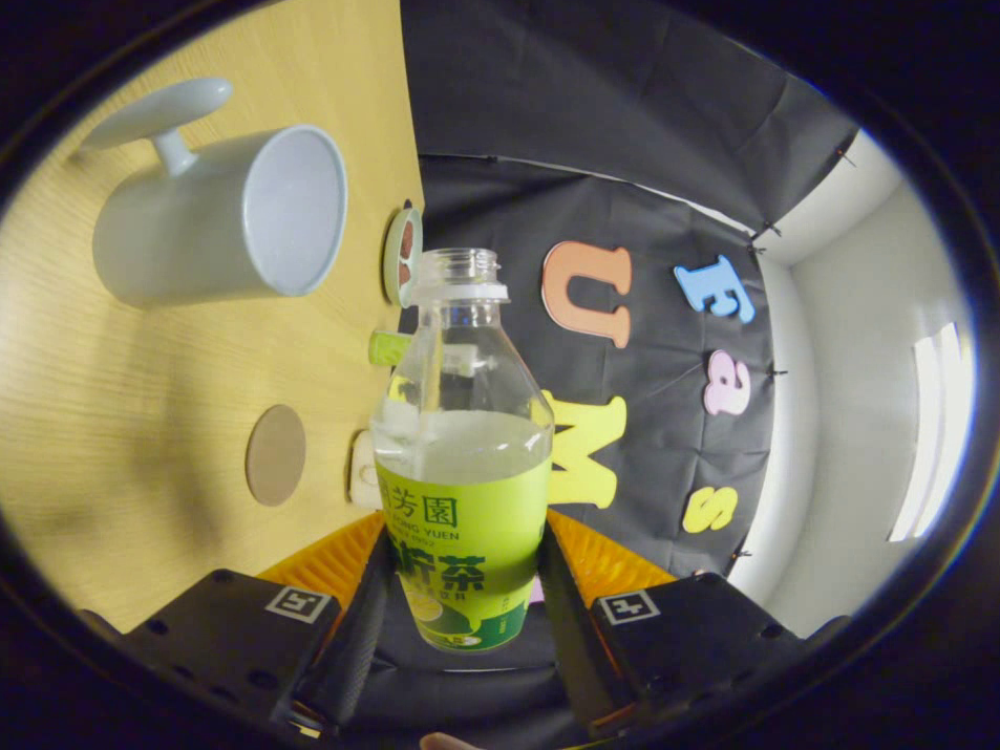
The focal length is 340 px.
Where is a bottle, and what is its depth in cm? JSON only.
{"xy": [464, 418], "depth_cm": 9.6}
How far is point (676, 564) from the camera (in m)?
0.825
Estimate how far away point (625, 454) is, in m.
0.828
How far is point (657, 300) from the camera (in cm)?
86.4
